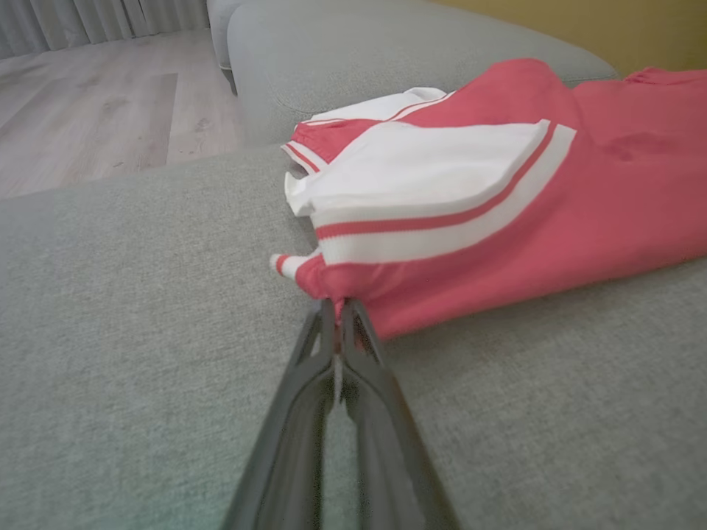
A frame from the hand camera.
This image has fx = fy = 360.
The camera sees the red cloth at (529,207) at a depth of 5.7in.
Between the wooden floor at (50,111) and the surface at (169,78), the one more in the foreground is the wooden floor at (50,111).
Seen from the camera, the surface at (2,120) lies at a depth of 56.8in.
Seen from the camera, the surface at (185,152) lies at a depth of 44.1in.
